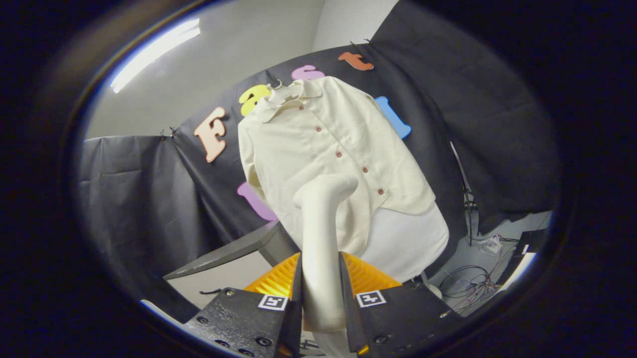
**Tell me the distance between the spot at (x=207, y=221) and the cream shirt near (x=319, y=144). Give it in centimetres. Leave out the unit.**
71.8

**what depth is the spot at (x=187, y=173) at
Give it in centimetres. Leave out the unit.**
70.2

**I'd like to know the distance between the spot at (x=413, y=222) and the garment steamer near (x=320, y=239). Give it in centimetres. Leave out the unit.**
36.1

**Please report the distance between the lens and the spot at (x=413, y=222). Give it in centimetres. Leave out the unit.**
38.3

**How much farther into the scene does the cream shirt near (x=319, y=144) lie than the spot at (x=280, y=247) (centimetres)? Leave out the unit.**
8.5

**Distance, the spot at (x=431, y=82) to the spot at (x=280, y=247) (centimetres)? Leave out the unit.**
122.2

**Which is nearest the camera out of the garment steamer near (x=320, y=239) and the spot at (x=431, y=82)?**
garment steamer near (x=320, y=239)

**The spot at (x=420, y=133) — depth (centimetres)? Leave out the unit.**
75.0

